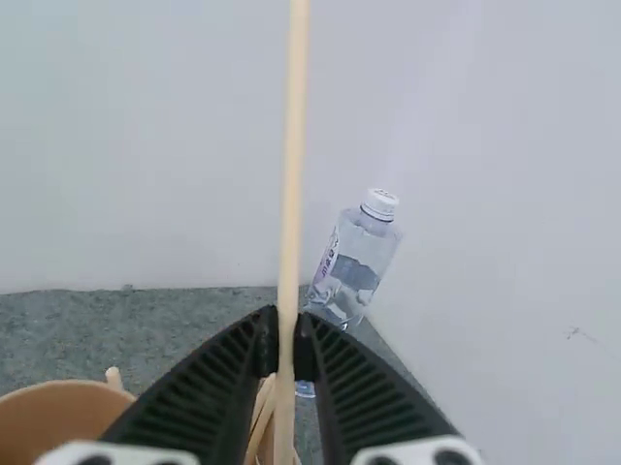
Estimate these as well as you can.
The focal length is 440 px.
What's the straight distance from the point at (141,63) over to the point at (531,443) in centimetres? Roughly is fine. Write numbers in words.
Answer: Fifty-four centimetres
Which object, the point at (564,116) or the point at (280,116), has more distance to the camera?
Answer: The point at (280,116)
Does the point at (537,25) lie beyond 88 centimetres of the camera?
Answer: No
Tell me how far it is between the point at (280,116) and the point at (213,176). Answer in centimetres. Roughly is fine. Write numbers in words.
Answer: Eleven centimetres
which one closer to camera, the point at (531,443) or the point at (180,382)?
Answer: The point at (180,382)
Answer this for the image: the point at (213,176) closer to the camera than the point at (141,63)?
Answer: No
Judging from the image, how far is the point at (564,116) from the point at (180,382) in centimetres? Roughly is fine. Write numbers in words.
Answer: Forty-seven centimetres
